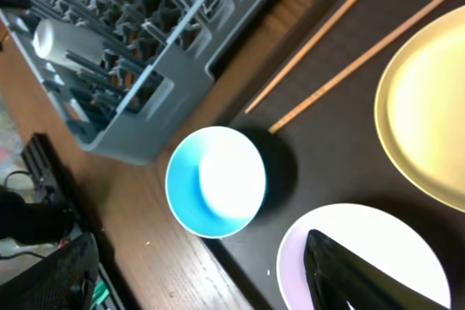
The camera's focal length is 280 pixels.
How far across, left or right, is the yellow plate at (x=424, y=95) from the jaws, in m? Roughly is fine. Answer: Right by 0.21 m
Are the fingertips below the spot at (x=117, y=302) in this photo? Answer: No
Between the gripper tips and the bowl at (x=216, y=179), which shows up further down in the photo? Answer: The gripper tips
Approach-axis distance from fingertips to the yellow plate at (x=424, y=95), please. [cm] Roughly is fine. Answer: 18 cm
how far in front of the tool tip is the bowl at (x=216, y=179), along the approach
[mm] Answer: 229 mm
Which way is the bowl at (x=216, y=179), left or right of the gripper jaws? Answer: Right
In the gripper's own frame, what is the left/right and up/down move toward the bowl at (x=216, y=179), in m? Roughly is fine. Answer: Right by 0.02 m, then down by 0.10 m
